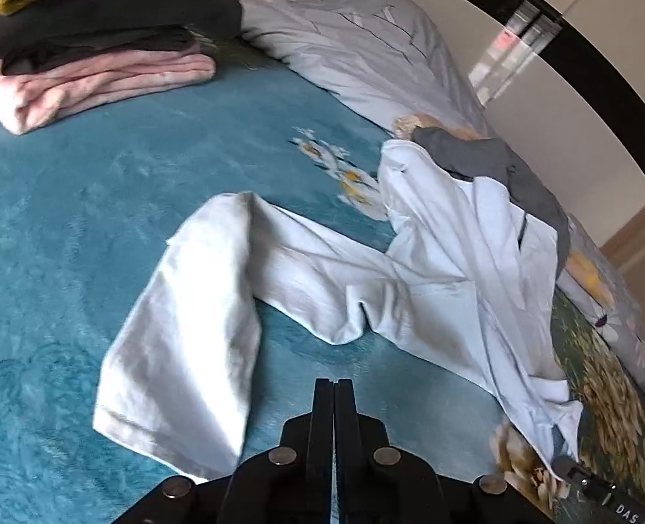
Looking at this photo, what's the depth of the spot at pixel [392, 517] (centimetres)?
~6.0 centimetres
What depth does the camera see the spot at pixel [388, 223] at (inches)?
~15.5 inches
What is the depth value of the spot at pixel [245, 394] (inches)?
~6.6 inches
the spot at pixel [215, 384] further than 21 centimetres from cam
nope
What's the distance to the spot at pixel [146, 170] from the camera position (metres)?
~0.260 metres
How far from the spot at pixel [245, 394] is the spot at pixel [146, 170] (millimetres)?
~209 millimetres
